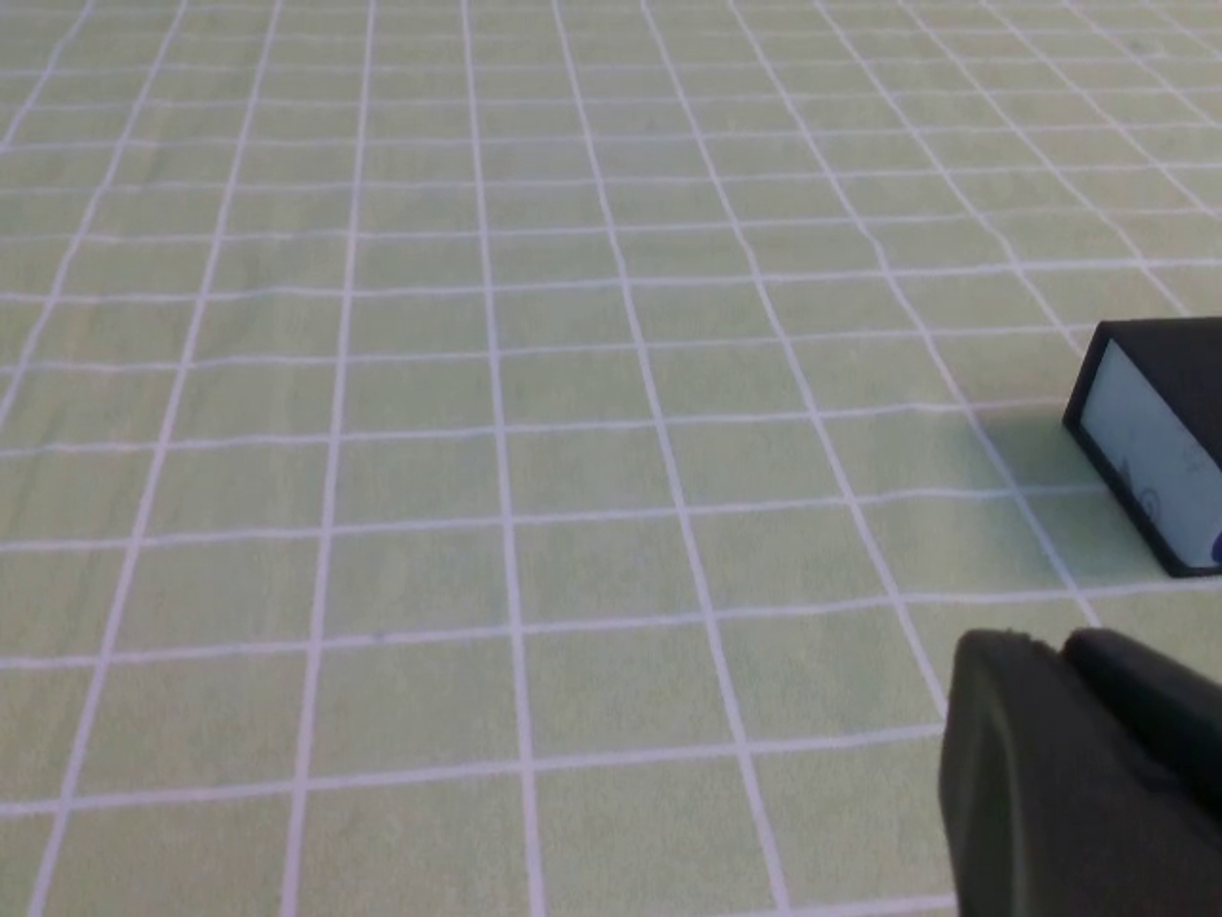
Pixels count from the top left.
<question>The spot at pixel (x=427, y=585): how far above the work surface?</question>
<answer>0.0 cm</answer>
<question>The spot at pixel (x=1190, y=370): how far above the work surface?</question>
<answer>3.6 cm</answer>
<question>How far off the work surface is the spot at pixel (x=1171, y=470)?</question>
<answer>1.8 cm</answer>
